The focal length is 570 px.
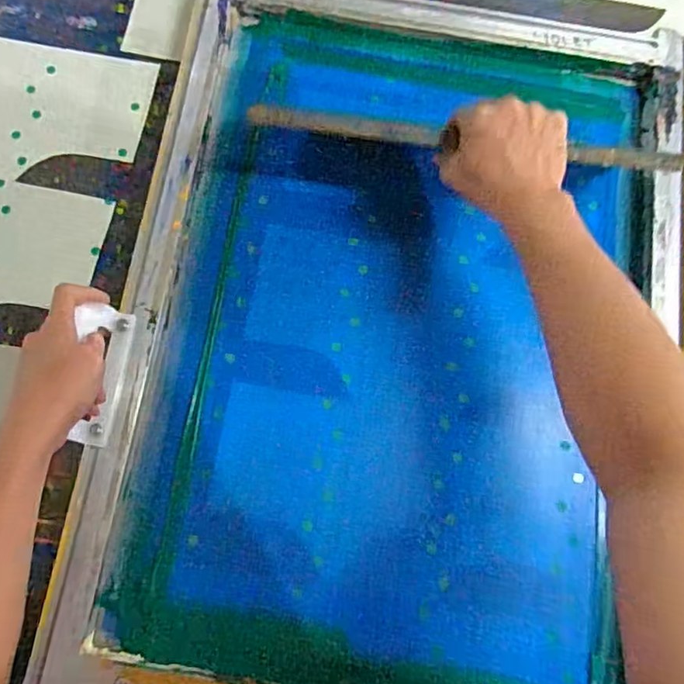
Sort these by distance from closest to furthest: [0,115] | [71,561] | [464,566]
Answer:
[71,561], [464,566], [0,115]

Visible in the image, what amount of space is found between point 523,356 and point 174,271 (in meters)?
0.348

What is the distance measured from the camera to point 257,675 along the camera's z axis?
455mm

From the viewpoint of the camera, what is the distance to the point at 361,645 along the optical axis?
1.540 ft

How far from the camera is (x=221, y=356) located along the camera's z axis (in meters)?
0.541

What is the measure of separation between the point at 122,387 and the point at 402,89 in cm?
43.9

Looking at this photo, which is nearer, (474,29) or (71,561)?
(71,561)

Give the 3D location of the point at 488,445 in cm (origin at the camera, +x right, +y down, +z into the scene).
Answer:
(13.5, 9.9, 54.4)

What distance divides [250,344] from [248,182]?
175mm

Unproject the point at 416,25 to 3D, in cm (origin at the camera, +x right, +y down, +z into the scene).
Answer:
(7.6, -33.8, 64.4)

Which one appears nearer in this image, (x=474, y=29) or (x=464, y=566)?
(x=464, y=566)

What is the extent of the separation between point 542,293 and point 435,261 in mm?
157

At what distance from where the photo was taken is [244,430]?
52.6 centimetres

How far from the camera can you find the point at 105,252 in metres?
0.557

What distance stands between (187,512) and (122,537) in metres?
0.060

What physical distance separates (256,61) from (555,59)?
1.055ft

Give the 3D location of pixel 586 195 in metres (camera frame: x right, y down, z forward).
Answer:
(0.254, -0.151, 0.635)

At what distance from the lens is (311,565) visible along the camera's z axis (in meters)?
0.495

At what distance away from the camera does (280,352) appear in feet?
1.802

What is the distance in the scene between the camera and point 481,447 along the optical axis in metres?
0.544

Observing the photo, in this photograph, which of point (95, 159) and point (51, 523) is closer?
point (51, 523)

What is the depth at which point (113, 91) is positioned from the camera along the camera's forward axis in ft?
2.015

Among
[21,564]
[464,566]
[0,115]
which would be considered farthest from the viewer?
[0,115]
